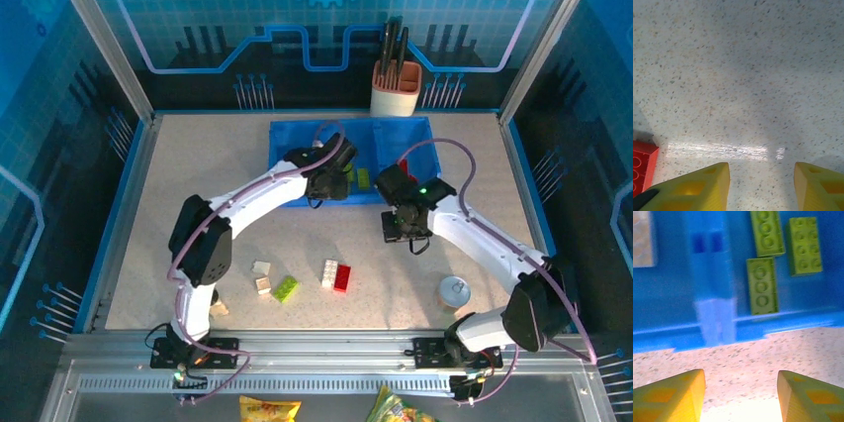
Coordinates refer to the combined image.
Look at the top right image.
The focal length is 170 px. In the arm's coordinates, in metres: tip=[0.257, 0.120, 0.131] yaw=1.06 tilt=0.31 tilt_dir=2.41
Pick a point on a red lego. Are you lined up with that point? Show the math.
Red lego: pixel (634, 169)
Going straight down, the gripper lands at: (754, 121)
Error right in the picture ≈ -0.137 m
Error up in the picture ≈ -0.049 m
Picture right, in the arm's axes = (cos(yaw), sin(yaw)) = (cos(1.06), sin(1.06)) = (0.489, 0.872)
Picture up, in the arm's axes = (-sin(yaw), cos(yaw)) = (-0.872, 0.489)
Move = error right * picture right + error up * picture up = -0.137 * (0.489, 0.872) + (-0.049) * (-0.872, 0.489) = (-0.024, -0.143) m
New position = tip + move = (0.257, 0.120) + (-0.024, -0.143) = (0.233, -0.023) m
Length of the move = sqrt((-0.024)^2 + (-0.143)^2) = 0.145 m
Lined up (within 0.02 m)? 0.145 >= 0.02, so no
